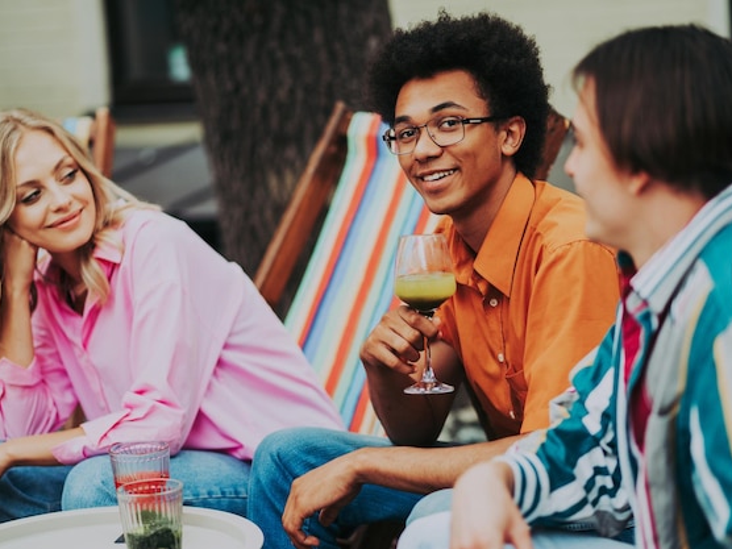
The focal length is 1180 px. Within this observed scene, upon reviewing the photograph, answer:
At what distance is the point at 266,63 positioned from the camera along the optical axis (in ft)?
17.9

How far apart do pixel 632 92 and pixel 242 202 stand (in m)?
3.92

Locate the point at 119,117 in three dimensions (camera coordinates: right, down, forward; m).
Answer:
(-2.05, -1.30, 9.76)

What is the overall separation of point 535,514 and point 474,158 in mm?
1025

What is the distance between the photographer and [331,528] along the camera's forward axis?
9.37 ft

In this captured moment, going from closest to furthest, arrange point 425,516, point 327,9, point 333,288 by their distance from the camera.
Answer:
point 425,516
point 333,288
point 327,9

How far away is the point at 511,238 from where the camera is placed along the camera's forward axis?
2734 millimetres

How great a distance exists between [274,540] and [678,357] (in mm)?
1398

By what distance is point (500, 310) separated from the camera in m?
2.78

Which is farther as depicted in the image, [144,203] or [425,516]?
[144,203]

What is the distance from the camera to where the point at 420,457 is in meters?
2.50

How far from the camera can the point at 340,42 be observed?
5378mm

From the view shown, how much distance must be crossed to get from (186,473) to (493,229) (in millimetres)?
1015

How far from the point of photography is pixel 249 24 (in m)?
5.42

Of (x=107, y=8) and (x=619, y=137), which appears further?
(x=107, y=8)

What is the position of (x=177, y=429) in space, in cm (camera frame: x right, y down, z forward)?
(-49, 40, 306)

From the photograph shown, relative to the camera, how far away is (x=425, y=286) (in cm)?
277

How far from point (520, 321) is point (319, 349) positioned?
141cm

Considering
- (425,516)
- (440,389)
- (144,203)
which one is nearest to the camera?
(425,516)

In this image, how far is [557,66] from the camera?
840cm

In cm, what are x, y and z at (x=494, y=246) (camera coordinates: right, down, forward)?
(30, -6, 275)

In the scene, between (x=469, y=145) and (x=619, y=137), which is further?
(x=469, y=145)

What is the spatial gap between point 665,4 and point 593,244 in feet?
20.2
